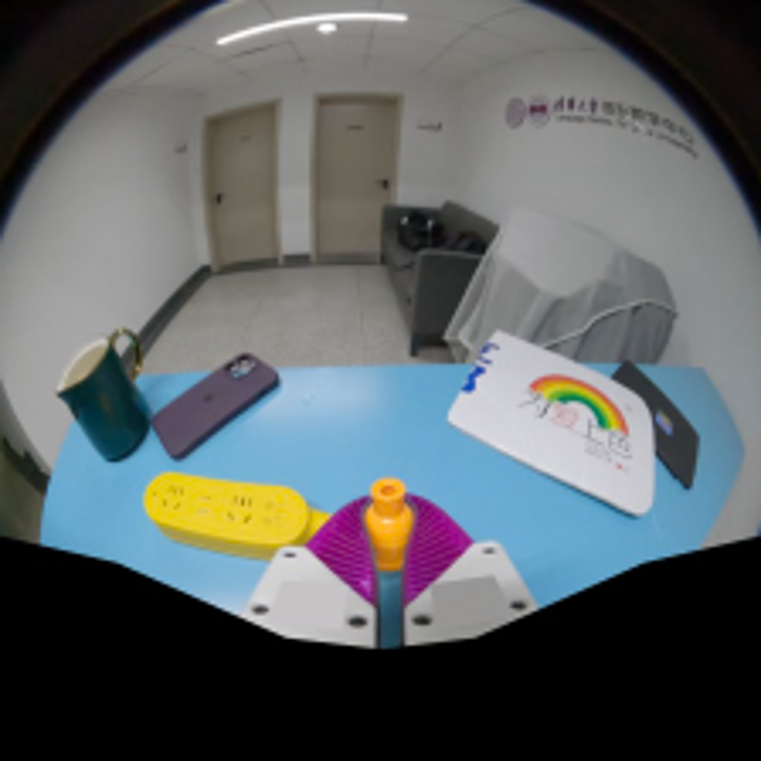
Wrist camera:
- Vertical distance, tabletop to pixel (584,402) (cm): 1.9
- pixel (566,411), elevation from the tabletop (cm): 1.5
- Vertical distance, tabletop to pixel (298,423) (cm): 0.0
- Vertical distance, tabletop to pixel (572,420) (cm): 1.5
